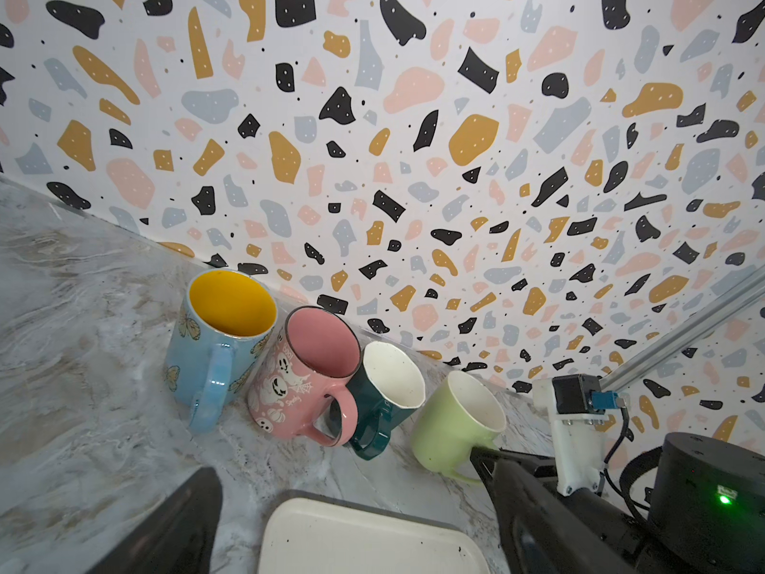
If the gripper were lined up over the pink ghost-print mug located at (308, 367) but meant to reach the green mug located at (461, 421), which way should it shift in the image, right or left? right
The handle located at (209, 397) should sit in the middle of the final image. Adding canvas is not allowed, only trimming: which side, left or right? right
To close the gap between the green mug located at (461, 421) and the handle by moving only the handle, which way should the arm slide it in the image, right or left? right
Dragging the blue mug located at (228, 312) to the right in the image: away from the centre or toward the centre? toward the centre
